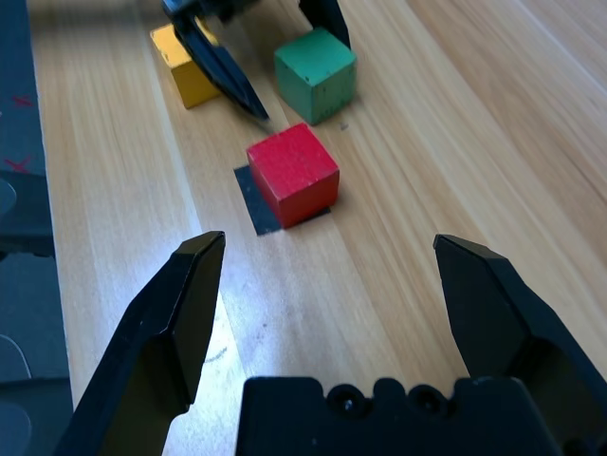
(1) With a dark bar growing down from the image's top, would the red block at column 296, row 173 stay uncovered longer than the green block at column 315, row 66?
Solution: Yes
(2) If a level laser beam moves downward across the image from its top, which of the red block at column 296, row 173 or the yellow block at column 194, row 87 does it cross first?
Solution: The yellow block
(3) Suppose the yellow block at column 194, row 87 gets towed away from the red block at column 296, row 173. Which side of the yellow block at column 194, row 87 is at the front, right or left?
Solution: Left
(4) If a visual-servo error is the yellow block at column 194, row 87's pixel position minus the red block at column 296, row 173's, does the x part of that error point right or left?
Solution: Left
